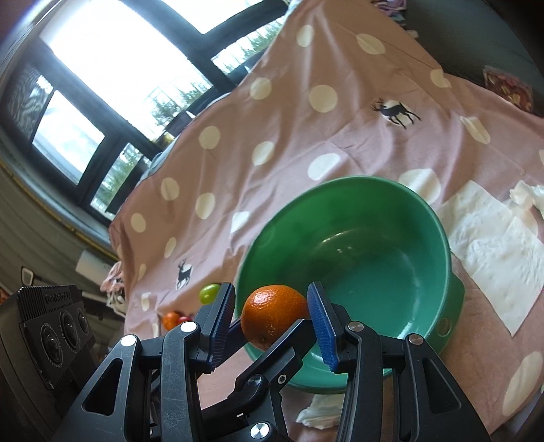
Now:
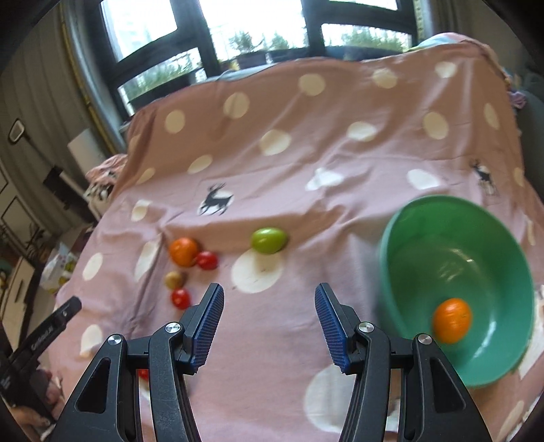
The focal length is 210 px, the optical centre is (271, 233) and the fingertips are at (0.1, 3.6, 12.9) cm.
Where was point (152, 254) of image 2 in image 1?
[156, 332]
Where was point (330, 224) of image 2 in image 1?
[240, 264]
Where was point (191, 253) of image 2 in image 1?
[175, 321]
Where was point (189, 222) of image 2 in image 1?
[169, 299]
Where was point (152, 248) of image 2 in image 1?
[155, 328]
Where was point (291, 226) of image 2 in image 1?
[221, 276]
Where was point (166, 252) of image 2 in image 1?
[163, 327]
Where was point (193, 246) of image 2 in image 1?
[175, 316]
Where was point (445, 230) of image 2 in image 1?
[332, 217]
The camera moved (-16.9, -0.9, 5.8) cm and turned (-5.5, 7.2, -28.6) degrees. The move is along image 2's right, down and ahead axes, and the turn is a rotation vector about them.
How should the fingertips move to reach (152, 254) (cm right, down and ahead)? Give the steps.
Same point in image 1: (156, 332)
Lens distortion: too large to triangulate
Estimated depth ≈ 27.8 cm
Right of the camera ≈ -17.9 cm
Down from the camera ≈ 3.1 cm
From the fingertips = (right, down, depth) - fingertips = (-17.9, 3.1, 27.8) - (0.1, 3.6, 12.9) = (-18.0, -0.5, 14.9) cm
Between the fingers? no
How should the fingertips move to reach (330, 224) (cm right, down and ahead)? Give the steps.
Same point in image 1: (240, 264)
Lens distortion: small
Corrected for the turn = (240, 264) rotated by (5.5, -7.2, 28.6) degrees = (207, 219)
Parallax in x = 207 - 330 = -123 px
Pixels from centre = 207 - 271 = -64 px
Depth = (focal length * move right - pixels from centre * move ahead) / parallax = (210 * (-16.9) - (-64) * 5.8) / (-123) = (-3549 - (-371.2)) / (-123) = -3177.8 / (-123) = 25.8 cm
Right of the camera ≈ 7.6 cm
Down from the camera ≈ -1.1 cm
From the fingertips = (right, down, depth) - fingertips = (7.6, -1.1, 25.8) - (0.1, 3.6, 12.9) = (7.5, -4.7, 12.9) cm
Between the fingers? no
